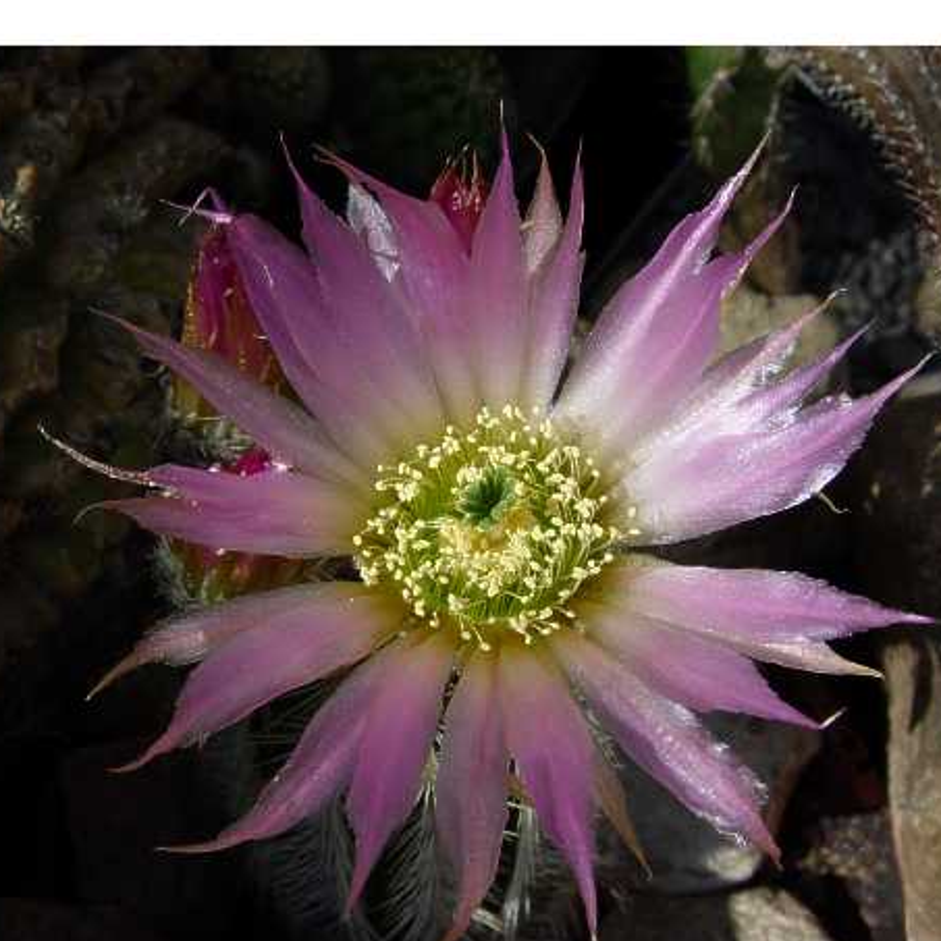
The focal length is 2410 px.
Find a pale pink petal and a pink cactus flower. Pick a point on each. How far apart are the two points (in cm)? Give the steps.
Pale pink petal: at (755, 611), depth ≈ 25.4 cm
Pink cactus flower: at (499, 522), depth ≈ 27.4 cm
Offset in the image plane ≈ 2.8 cm
Depth offset = 27.4 − 25.4 = 2.0 cm
Total distance = √(offset in the image plane² + depth offset²) = √(2.8² + 2.0²) = 3.4 cm
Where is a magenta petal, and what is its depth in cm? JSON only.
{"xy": [746, 468], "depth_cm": 26.0}
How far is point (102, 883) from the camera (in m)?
0.349
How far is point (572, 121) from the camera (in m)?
0.392
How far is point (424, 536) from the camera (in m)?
0.278
